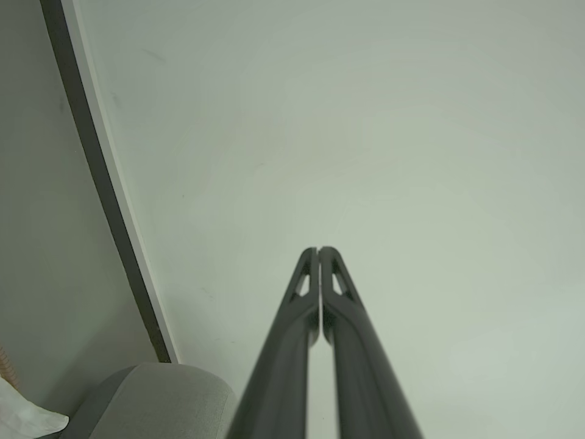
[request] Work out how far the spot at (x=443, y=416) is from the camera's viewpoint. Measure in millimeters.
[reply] 983 millimeters
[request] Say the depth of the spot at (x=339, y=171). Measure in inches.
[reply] 24.8 inches
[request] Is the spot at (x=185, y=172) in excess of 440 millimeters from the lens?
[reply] Yes
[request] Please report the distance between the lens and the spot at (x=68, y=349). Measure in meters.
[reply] 0.612 meters
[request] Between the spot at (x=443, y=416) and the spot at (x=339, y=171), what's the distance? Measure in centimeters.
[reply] 99.2 centimeters
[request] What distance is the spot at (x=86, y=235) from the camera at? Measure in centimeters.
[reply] 66.9 centimeters
